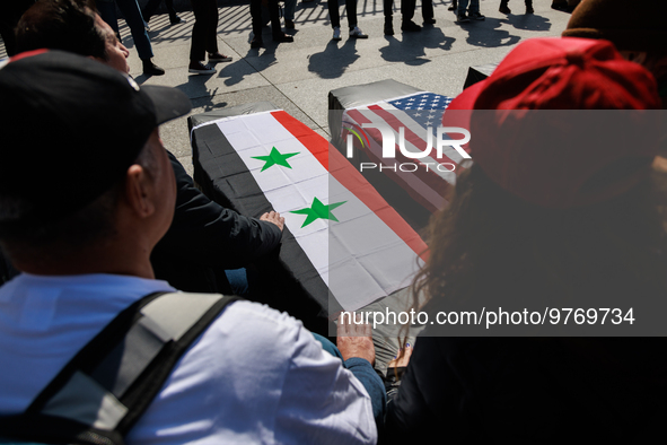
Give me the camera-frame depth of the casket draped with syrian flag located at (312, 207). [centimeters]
Approx. 193.0 cm.
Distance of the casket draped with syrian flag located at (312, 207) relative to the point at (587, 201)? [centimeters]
Approx. 117.5 cm.
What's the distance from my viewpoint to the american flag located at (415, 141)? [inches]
Approx. 91.3 in.
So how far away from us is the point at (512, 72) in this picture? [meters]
Approx. 0.918 m.
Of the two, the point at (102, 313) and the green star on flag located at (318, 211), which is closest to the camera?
The point at (102, 313).
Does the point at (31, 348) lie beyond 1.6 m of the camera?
No.
